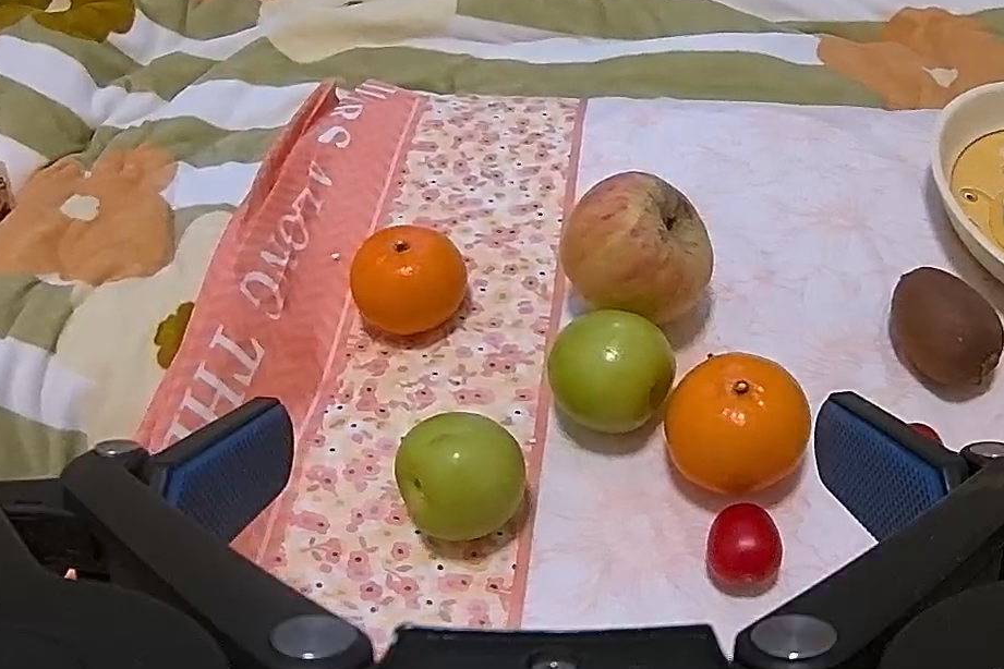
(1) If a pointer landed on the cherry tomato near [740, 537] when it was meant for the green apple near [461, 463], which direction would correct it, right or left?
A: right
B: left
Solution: B
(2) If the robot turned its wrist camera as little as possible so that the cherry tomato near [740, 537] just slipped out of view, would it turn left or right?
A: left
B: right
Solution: A
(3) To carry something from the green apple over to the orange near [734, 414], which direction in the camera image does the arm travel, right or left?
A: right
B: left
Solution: A
